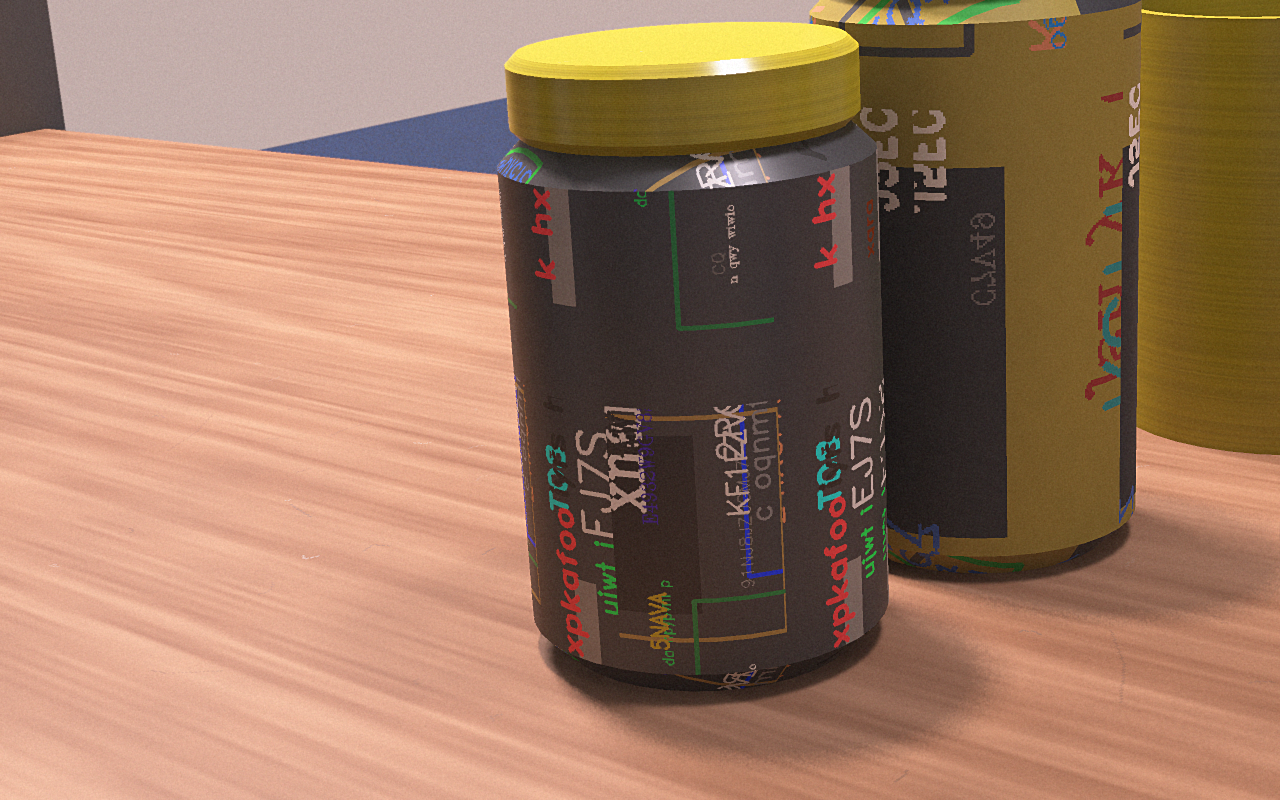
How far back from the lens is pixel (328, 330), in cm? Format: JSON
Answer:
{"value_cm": 63.0}
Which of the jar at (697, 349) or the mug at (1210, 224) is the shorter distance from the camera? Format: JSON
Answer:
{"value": "jar"}
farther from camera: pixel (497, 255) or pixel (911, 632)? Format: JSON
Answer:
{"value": "pixel (497, 255)"}
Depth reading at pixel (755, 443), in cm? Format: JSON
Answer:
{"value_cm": 34.2}
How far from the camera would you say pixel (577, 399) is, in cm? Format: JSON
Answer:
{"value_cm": 34.6}
